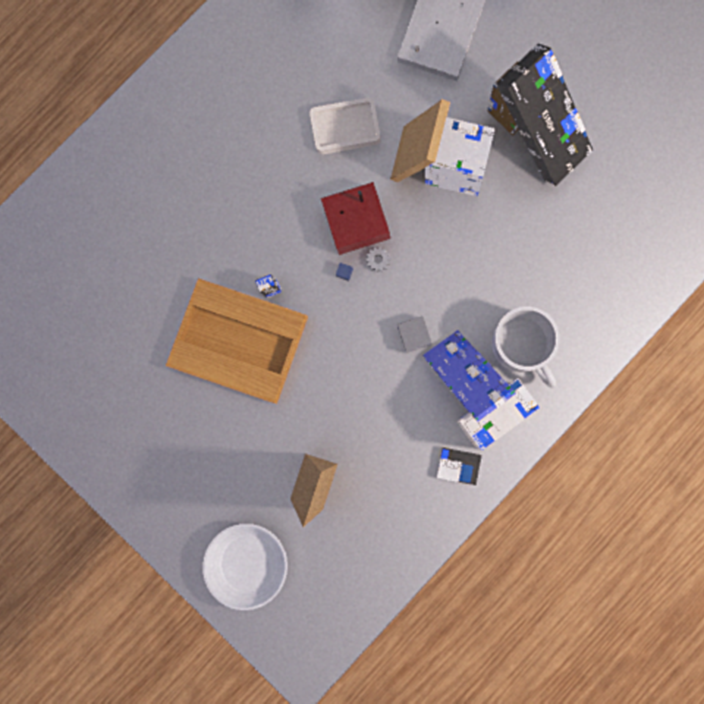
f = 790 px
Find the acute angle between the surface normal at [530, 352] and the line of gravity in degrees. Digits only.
0

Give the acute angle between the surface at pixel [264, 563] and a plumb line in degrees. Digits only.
90

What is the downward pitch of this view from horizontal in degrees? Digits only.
83

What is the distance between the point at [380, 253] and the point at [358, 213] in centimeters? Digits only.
6

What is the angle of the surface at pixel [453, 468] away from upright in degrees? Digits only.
90

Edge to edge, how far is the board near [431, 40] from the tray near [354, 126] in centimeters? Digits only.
7

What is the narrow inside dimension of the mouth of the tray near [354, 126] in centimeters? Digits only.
5

